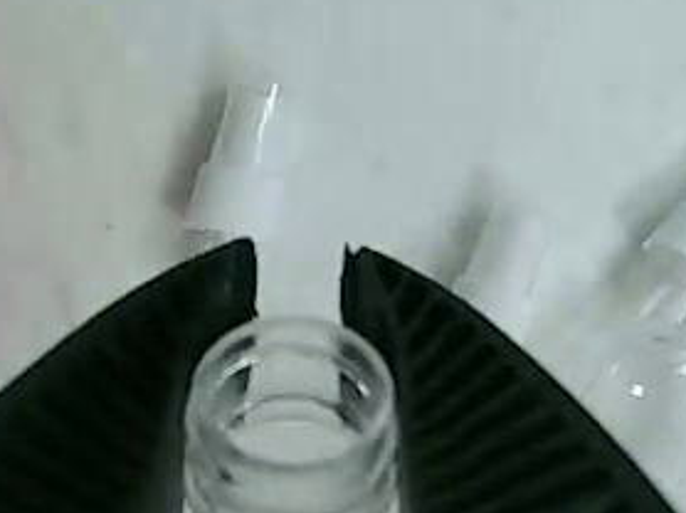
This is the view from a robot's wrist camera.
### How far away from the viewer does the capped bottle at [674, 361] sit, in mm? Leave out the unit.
333

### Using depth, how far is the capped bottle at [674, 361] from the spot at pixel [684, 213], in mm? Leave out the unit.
44

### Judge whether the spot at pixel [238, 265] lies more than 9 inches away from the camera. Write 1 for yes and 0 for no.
0

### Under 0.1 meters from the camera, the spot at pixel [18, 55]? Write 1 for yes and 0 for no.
0

